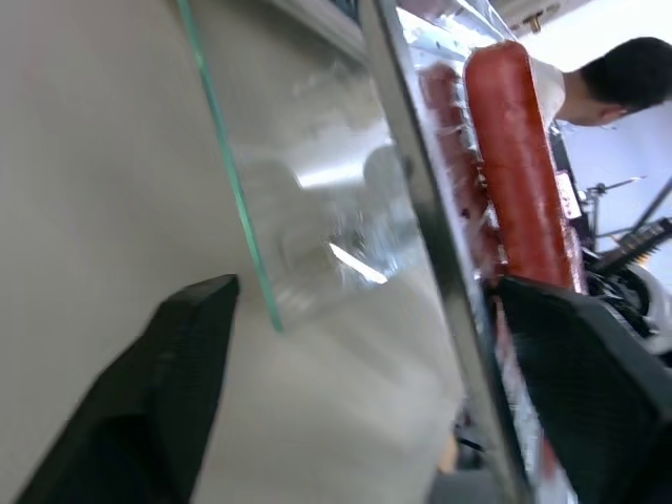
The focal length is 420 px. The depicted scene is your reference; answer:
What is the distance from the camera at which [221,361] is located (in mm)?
84

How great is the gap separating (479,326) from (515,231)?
0.130ft

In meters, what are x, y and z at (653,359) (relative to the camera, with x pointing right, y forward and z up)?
(0.049, 0.062, -0.016)

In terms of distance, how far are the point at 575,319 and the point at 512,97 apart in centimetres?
6.4

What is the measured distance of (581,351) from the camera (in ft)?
0.224

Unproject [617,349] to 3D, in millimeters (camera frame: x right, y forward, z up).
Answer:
(43, 63, -15)

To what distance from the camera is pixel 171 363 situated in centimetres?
6.4

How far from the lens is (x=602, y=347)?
0.064 metres

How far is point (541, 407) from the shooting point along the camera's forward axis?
0.078m

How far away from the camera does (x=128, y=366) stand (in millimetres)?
64

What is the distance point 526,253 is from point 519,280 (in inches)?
1.16

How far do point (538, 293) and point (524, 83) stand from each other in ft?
0.194

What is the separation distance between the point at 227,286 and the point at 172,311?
0.059 ft

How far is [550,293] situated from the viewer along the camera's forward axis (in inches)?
3.07

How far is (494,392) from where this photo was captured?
0.087m

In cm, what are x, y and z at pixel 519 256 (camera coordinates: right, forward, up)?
(5.1, 11.5, -0.1)

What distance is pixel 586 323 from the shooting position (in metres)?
0.068
